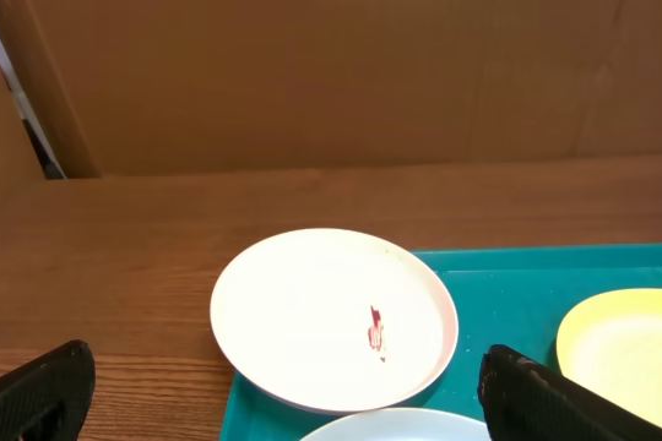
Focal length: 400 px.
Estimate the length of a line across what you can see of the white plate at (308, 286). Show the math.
Actual span ≈ 17.8 cm
Opposite edges: (211, 320), (456, 320)
Apparent span = 456 - 211 = 245 px
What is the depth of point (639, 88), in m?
0.50
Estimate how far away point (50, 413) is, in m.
0.08
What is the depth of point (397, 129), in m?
0.58
